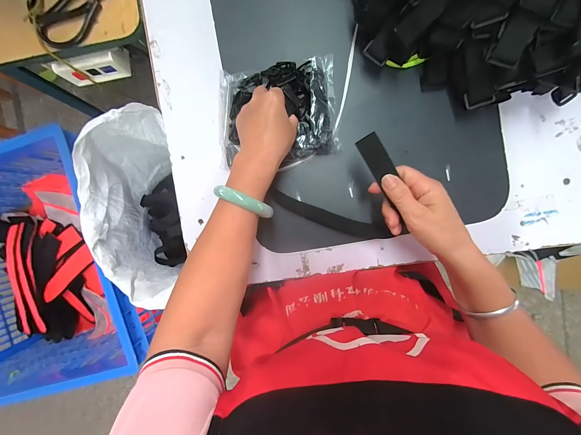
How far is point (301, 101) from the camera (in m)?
0.355
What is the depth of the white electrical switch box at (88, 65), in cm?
45.1
